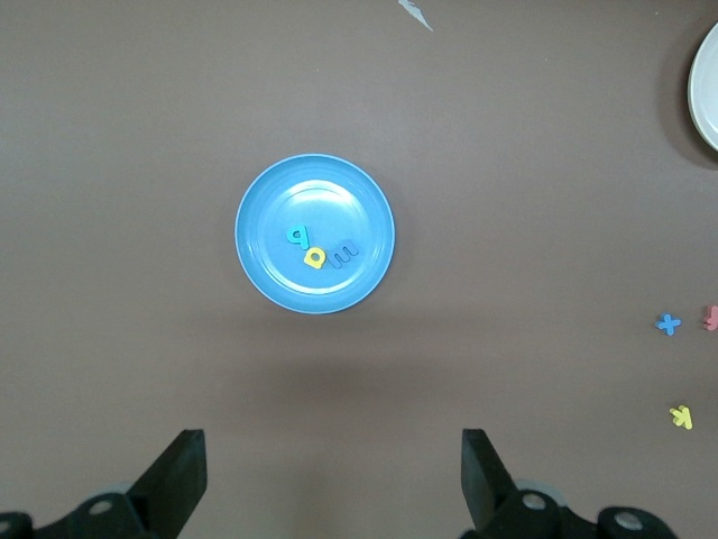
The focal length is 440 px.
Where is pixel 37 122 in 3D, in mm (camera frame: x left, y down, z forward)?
(407, -190, 540)

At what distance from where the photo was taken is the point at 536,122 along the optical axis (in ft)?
1.78

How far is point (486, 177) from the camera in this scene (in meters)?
0.55

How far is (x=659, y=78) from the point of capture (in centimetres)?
53.7

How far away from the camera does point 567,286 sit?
573 mm

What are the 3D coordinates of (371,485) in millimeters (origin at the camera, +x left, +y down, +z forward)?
(-13, 297, 609)

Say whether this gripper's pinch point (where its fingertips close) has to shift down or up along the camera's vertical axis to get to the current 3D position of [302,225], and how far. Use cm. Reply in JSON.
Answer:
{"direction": "up", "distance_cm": 12.5}

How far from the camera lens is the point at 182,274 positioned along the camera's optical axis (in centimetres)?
56.7

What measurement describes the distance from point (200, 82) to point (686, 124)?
0.61 m

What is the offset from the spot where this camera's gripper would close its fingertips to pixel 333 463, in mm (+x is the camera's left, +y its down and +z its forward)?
(30, 201, 440)

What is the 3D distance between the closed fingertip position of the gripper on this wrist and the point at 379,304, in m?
0.41

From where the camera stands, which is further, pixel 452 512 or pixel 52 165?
pixel 452 512

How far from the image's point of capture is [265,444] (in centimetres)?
60.0

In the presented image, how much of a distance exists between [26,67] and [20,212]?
7.02 inches

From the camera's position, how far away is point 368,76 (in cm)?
53.6

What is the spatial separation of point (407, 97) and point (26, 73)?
47.2 centimetres

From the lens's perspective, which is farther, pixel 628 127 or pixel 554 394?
pixel 554 394

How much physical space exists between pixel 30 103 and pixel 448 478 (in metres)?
0.73

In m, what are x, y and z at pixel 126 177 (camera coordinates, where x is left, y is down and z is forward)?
(0.301, -0.123, 0.550)

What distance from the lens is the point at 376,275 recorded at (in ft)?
1.81

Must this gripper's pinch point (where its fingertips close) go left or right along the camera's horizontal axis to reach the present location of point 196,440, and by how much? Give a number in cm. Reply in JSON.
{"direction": "left", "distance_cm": 4.5}

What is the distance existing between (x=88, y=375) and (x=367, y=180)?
458 millimetres

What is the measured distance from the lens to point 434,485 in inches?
24.00

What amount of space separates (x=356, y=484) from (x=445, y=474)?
127 mm
